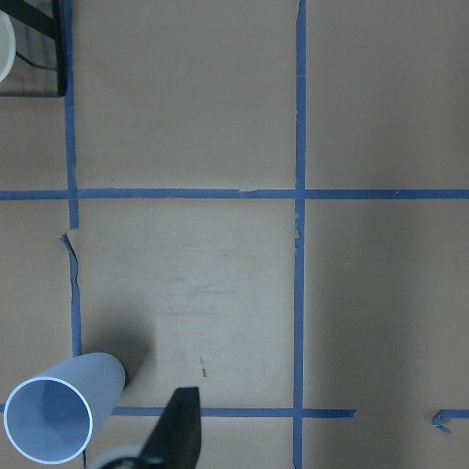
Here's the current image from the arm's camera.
<question>Report the horizontal and vertical correction that brings the gripper in line with the cup at x=57, y=409. (in inches) Return JSON. Count right and down as positive.</question>
<answer>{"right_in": -10.1, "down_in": 5.8}</answer>
<question>How much further along its pointing direction must the tool tip go to reach the level of the cup at x=57, y=409? (in inches) Return JSON.</question>
<answer>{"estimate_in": 10.7}</answer>
